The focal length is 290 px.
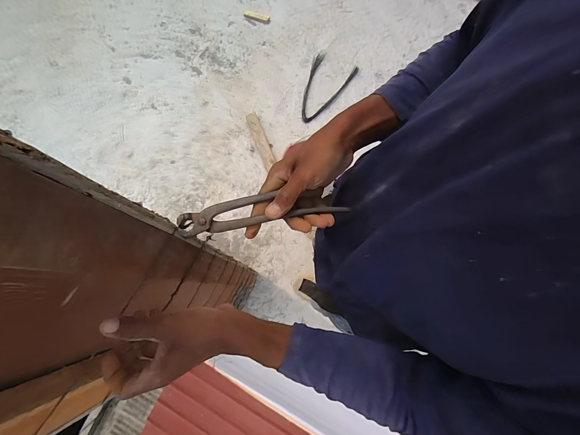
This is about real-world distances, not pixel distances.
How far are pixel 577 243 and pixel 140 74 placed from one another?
6.332ft

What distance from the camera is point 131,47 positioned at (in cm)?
164.5

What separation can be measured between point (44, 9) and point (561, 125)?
2.312 meters

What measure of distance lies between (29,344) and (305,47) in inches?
74.49

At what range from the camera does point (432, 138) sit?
0.843 feet

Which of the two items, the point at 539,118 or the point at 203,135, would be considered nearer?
the point at 539,118

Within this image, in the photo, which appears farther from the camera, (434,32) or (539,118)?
(434,32)

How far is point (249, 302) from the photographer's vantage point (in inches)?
53.11

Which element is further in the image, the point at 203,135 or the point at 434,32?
the point at 434,32

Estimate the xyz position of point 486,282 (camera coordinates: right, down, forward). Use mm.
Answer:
(131, 43, 193)

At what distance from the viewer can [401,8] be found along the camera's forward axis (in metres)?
1.833

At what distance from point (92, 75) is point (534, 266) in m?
2.006

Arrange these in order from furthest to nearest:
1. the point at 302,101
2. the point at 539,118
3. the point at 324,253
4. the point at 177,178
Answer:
1. the point at 302,101
2. the point at 177,178
3. the point at 324,253
4. the point at 539,118

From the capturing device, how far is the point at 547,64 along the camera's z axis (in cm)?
17.4

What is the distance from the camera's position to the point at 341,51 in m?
1.732

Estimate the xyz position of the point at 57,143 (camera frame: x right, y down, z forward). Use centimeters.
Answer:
(-115.7, -37.0, 144.0)

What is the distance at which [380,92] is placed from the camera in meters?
0.399

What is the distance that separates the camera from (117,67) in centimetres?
160.2

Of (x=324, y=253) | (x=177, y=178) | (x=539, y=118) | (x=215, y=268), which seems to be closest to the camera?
(x=539, y=118)

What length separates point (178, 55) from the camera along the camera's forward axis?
5.530ft

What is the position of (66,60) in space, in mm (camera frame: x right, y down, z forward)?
(-1208, -850, 1562)

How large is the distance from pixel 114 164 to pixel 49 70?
65.9 centimetres

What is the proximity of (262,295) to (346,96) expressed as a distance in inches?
46.78
